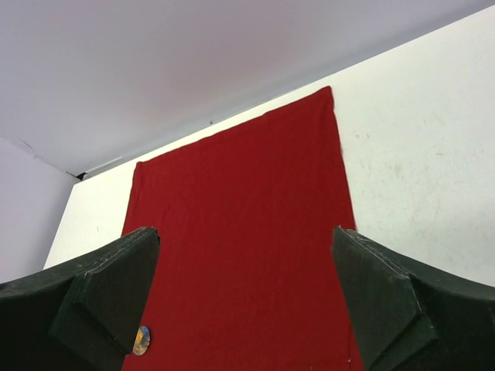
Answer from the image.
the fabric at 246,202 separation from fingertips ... 15.0 in
